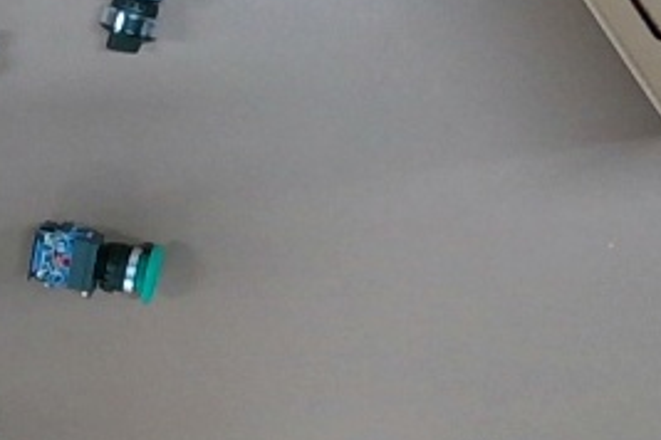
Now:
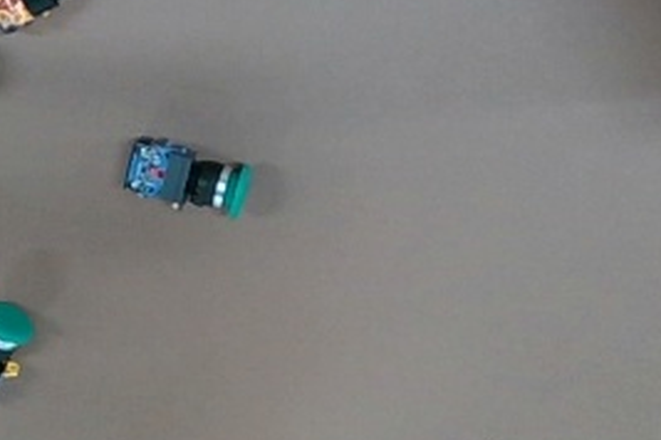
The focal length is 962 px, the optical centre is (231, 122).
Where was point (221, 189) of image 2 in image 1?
[131, 272]
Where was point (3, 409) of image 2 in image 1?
out of view
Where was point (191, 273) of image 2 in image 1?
[107, 361]
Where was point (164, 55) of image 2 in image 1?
[64, 136]
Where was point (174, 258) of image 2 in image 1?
[88, 346]
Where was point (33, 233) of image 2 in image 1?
out of view
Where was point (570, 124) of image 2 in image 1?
[487, 183]
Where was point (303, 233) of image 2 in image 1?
[221, 312]
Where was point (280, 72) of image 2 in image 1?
[186, 147]
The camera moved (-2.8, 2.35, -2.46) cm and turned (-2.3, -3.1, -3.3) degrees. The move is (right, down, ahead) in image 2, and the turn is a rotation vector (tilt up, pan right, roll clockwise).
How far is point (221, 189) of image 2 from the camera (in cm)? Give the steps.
In image 1: (131, 272)
Lens distortion: small
Corrected for the turn = (131, 272) rotated by (2.3, 3.1, 3.3) degrees = (176, 228)
Parallax in x = 176 - 221 = -45 px
Pixels from centre = 176 - 231 = -55 px
Depth = (focal length · move right - pixels from centre · move ahead) / parallax = (962 · (-2.8) - (-55) · (-2.46)) / (-45) = (-2693.6 - 135.3) / (-45) = -2828.9 / (-45) = 62.9 cm
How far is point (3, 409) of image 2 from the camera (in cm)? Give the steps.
In image 1: out of view, so can't triangulate
Estimated depth ≈ 69.5 cm
